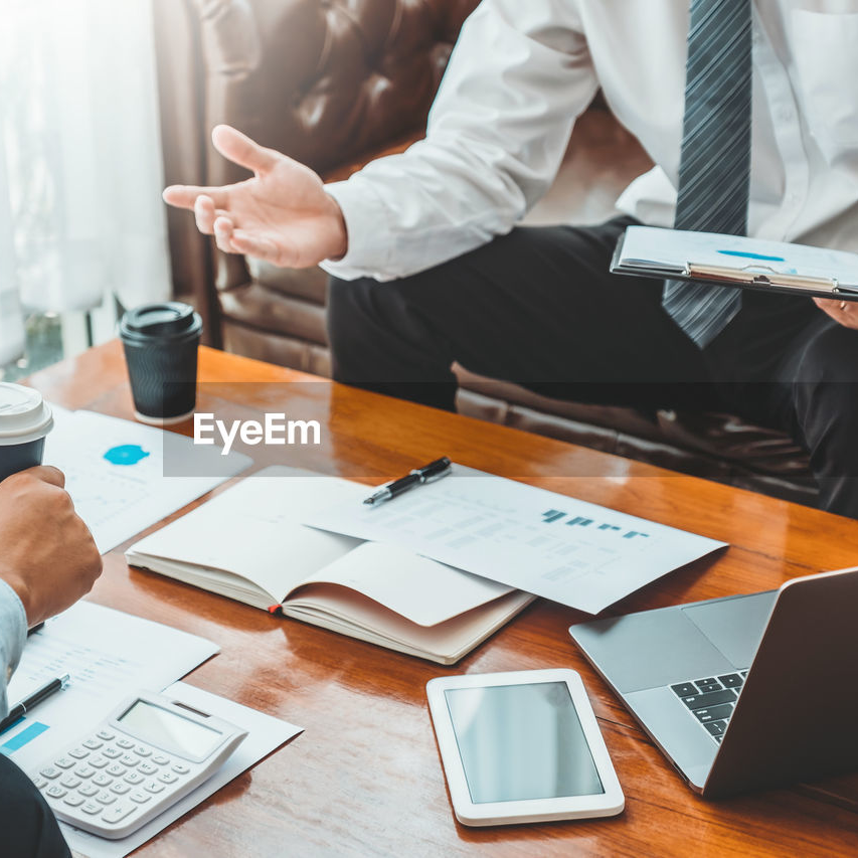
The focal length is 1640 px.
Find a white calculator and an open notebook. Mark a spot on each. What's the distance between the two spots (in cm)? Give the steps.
White calculator: pixel (136, 764), depth ≈ 118.8 cm
Open notebook: pixel (328, 567), depth ≈ 138.9 cm
Difference in the image plane ≈ 18.5 cm
Depth difference = 138.9 − 118.8 = 20.1 cm
Distance = √(difference in the image plane² + depth difference²) = √(18.5² + 20.1²) = 27.3 cm
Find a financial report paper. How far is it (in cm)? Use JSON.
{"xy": [525, 537], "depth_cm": 147.2}
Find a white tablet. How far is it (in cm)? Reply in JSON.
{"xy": [521, 748], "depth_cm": 121.7}
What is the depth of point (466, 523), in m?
1.491
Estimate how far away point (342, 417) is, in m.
1.731
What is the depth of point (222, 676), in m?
1.303
